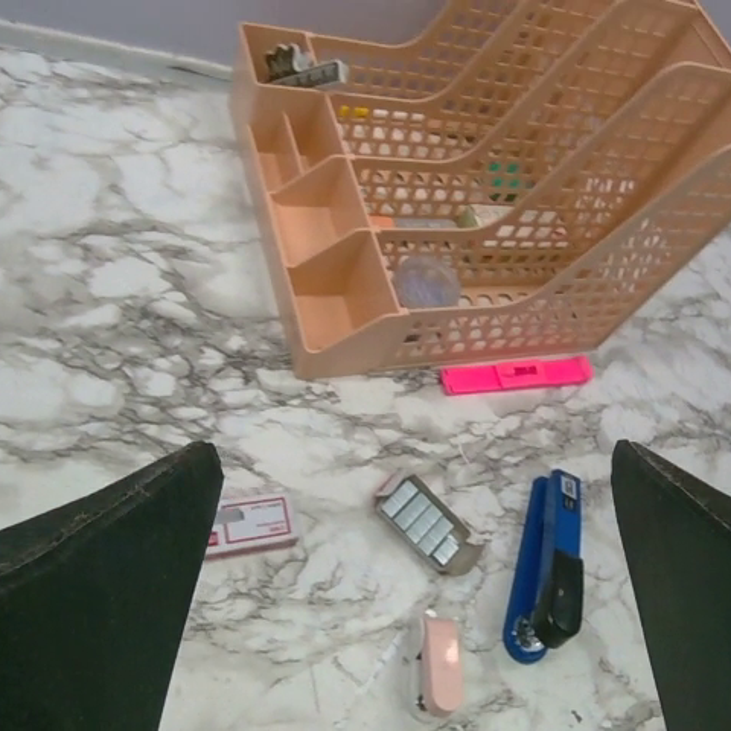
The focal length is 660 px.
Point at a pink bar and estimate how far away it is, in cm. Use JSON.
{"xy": [518, 373], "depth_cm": 61.6}
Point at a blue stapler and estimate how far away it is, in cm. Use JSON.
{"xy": [545, 605], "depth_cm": 45.8}
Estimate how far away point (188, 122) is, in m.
0.63
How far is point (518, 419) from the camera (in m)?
0.60
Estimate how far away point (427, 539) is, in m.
0.50
